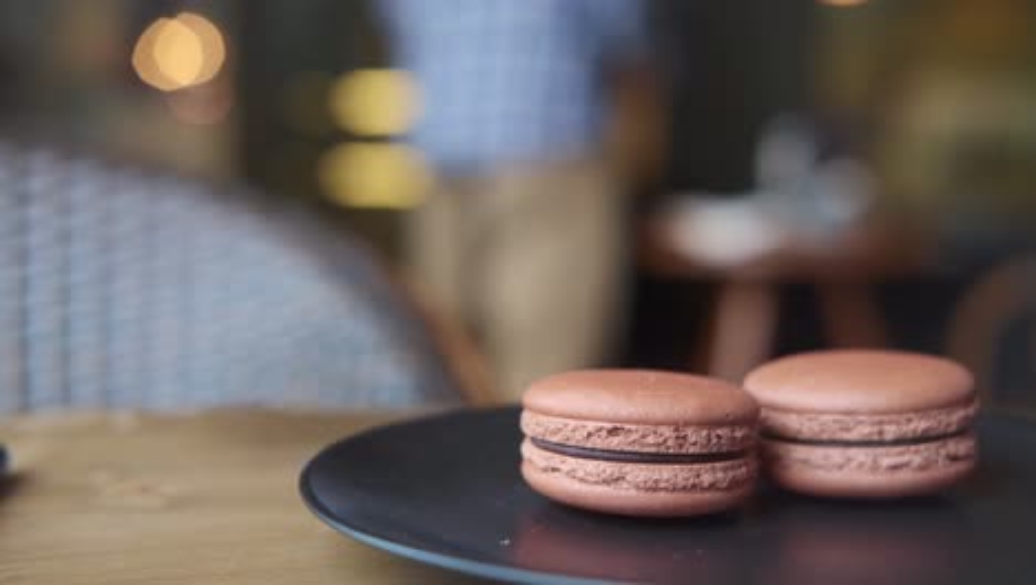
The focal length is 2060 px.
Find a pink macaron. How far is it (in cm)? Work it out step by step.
Pixel: (866, 422)
Endpoints: (762, 417), (970, 428)
Span in pixels = √((970 - 762)² + (428 - 417)²) = 208 px
Real span ≈ 4.3 cm
Depth = focal length × real span / span in pixels = 2060 × 4.3 / 208 = 42.6 cm
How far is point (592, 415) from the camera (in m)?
0.403
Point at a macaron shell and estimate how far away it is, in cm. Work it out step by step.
Pixel: (640, 397)
Endpoints: (525, 393), (755, 404)
Span in pixels = √((755 - 525)² + (404 - 393)²) = 230 px
Real span ≈ 4.5 cm
Depth = focal length × real span / span in pixels = 2060 × 4.5 / 230 = 40.3 cm
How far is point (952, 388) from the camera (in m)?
0.425
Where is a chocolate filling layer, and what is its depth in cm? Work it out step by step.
Pixel: (636, 455)
Endpoints: (530, 439), (742, 457)
Span in pixels = √((742 - 530)² + (457 - 439)²) = 213 px
Real span ≈ 4.1 cm
Depth = focal length × real span / span in pixels = 2060 × 4.1 / 213 = 39.7 cm
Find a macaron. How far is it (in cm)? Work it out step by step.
Pixel: (638, 442)
Endpoints: (523, 430), (753, 450)
Span in pixels = √((753 - 523)² + (450 - 430)²) = 231 px
Real span ≈ 4.5 cm
Depth = focal length × real span / span in pixels = 2060 × 4.5 / 231 = 40.1 cm
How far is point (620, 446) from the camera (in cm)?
40.0
